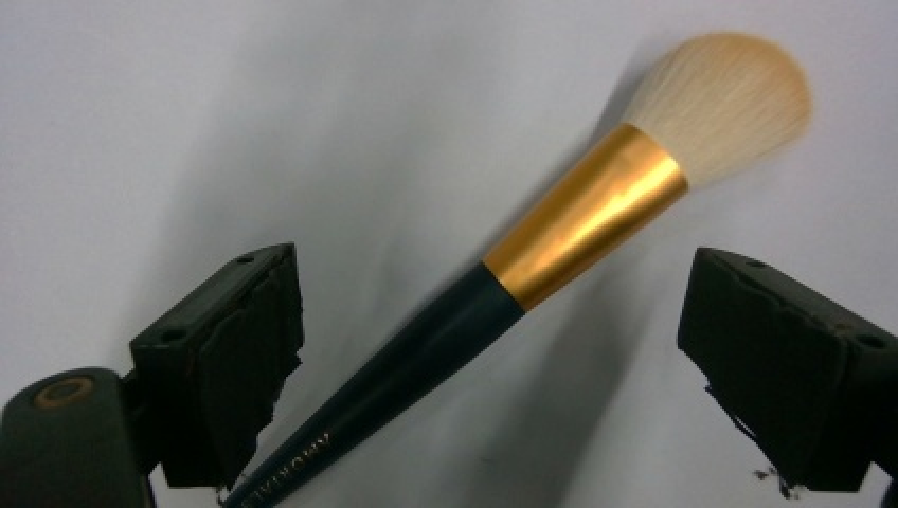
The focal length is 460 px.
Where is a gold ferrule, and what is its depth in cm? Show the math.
Location: (621, 185)
Opposite edges: (502, 284), (663, 150)
Span in the image = sqrt((663 - 502)^2 + (284 - 150)^2) = 209 px
Real span ≈ 4.5 cm
Distance from the camera = focal length * real span / span in the image = 460 * 4.5 / 209 = 9.9 cm
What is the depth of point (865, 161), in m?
0.112
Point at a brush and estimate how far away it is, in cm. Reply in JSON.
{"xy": [719, 111], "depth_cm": 9.4}
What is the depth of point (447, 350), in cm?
10.7
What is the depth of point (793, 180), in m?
0.113
